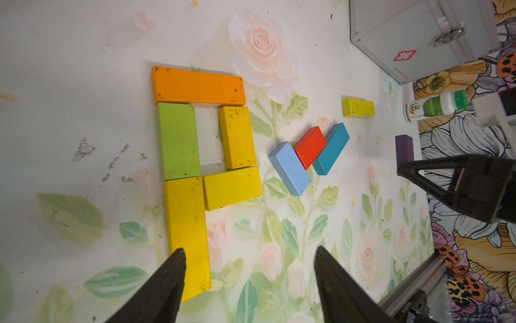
How wide should I open the fingers to get around the green block at (177, 141)? Round it. 1 inch
Could you estimate how far the long yellow stem at (187, 231) is from the camera? Round it. 6 inches
Depth estimate for the orange block at (198, 85), please. Round it. 7 inches
Distance from the orange block at (198, 85) to the long yellow stem at (187, 231)? Round it. 5 inches
